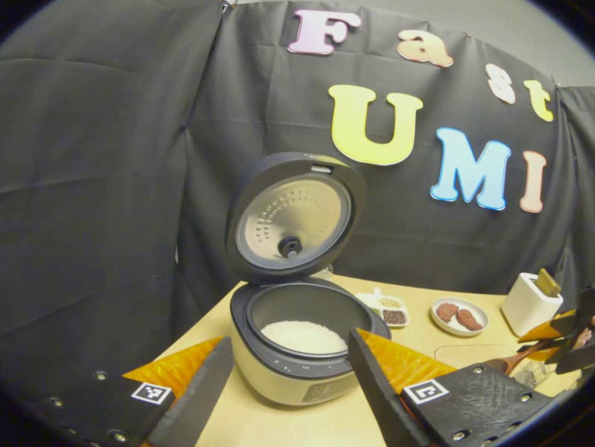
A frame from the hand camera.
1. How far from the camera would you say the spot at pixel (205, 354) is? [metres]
0.112 metres.
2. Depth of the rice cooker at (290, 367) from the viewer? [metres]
0.265 metres.
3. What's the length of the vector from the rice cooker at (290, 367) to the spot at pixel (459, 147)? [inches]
37.5 inches.
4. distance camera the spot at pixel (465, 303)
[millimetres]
657 millimetres.
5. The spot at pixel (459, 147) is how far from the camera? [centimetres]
74.0 centimetres.
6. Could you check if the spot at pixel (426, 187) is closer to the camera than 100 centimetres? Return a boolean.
True
